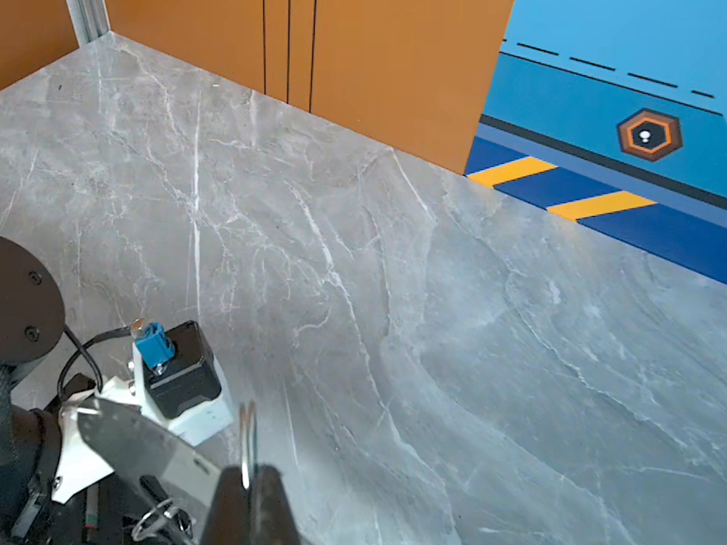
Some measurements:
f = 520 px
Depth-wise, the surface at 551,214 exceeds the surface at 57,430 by 13.2 inches.
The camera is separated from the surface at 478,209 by 22.8 inches.
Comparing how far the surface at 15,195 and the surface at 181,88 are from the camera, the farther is the surface at 181,88.
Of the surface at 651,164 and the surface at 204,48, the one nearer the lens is the surface at 651,164.
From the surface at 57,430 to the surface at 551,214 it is 19.5 inches.
